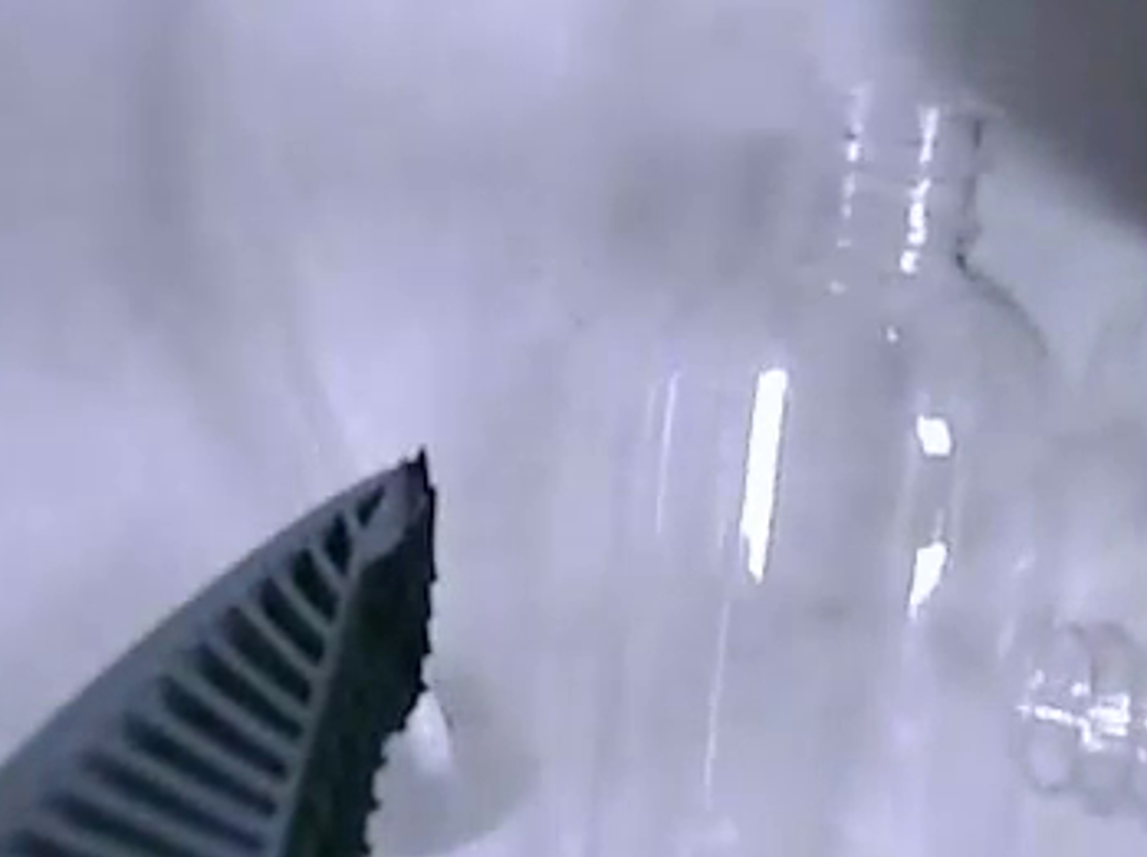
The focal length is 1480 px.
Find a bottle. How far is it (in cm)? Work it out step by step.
Location: (829, 549)
Endpoints: (626, 565), (1037, 616)
Span in pixels = √((1037 - 626)² + (616 - 565)²) = 414 px
True span ≈ 4.6 cm
Depth = focal length × true span / span in pixels = 1480 × 4.6 / 414 = 16.4 cm
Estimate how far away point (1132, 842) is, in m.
0.170
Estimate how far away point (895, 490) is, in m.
0.161
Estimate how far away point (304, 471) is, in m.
0.160
